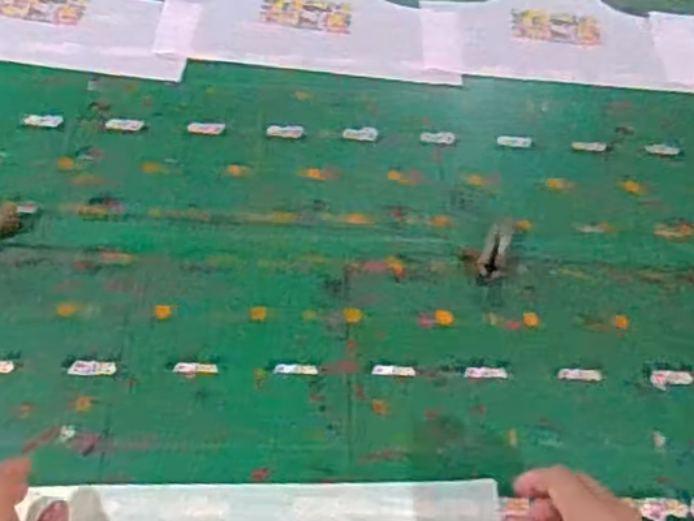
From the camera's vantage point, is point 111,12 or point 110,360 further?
point 111,12

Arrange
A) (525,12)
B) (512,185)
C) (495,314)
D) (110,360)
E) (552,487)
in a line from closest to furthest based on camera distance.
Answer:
(552,487)
(110,360)
(495,314)
(512,185)
(525,12)

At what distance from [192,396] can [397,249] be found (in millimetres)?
215

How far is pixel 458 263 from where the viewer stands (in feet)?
2.347

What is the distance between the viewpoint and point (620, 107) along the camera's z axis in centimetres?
82.3

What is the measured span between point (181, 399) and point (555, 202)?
0.388 meters

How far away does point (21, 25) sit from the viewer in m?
0.812

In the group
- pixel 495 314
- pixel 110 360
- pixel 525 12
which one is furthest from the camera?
pixel 525 12

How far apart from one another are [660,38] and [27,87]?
0.682m

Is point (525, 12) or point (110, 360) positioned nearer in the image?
point (110, 360)

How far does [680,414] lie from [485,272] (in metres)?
0.185

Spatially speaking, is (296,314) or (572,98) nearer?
(296,314)

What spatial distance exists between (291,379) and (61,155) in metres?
0.304

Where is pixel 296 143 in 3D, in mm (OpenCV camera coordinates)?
(-48, -111, 761)

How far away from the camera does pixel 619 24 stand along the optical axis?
0.907 metres

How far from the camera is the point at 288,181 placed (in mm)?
737

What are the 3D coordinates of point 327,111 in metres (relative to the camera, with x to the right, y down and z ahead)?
(-0.019, -0.146, 0.785)

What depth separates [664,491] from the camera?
622 mm

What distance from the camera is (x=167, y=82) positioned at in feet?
2.586

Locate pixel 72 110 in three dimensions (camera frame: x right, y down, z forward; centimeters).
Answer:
(-26.4, -14.4, 76.1)

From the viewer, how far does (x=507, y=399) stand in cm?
65.1

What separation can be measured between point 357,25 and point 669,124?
13.25 inches

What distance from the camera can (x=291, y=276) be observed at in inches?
26.86
